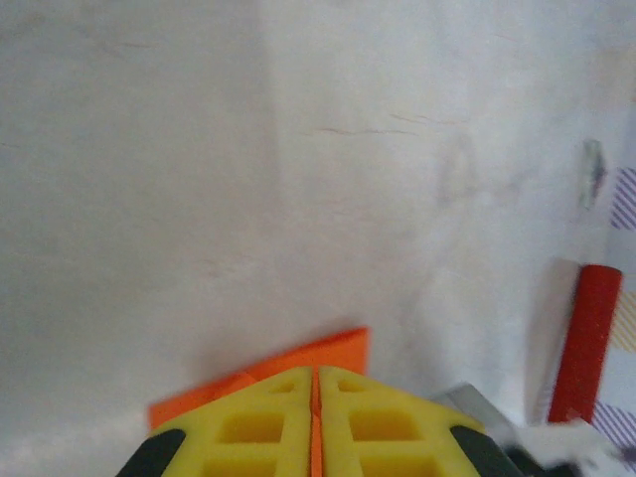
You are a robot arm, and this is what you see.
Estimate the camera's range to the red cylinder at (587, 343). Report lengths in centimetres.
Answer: 41.3
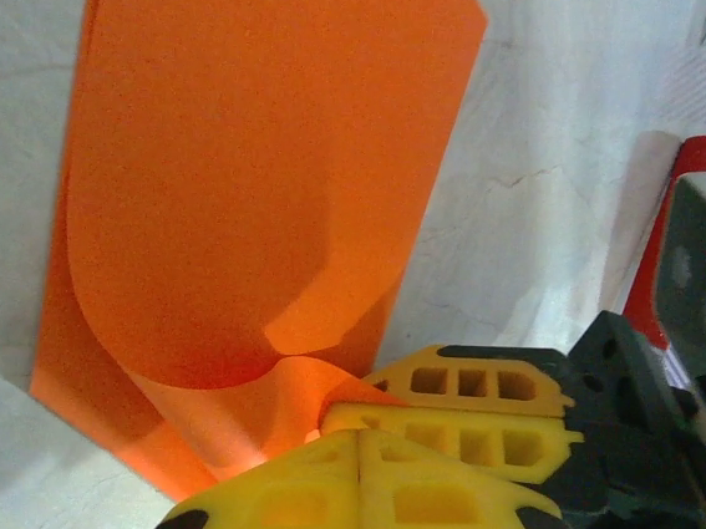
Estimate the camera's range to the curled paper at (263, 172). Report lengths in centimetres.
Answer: 10.3
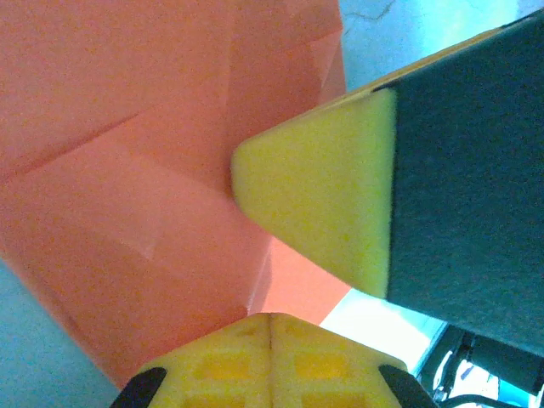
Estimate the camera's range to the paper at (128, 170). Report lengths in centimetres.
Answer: 6.2
